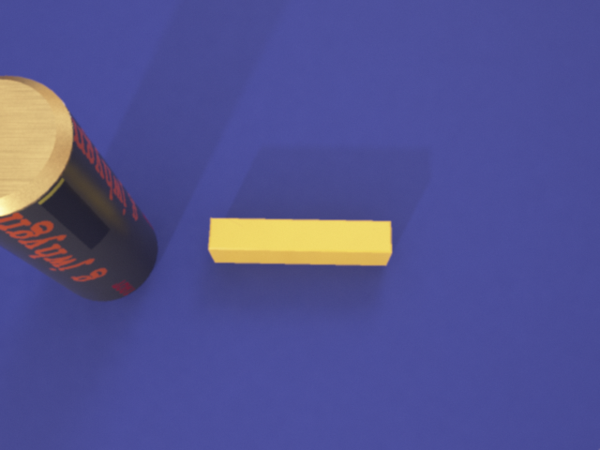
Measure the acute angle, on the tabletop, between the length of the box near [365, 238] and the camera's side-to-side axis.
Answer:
1 deg
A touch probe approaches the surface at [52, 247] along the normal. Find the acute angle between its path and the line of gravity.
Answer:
90 deg
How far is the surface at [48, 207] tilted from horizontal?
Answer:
90 deg
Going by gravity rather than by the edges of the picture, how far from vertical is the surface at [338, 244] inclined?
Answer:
90 deg
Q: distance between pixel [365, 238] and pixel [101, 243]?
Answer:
12.5 cm
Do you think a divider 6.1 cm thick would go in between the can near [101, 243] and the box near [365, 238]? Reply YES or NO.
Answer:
NO
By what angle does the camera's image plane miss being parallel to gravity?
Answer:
71 deg
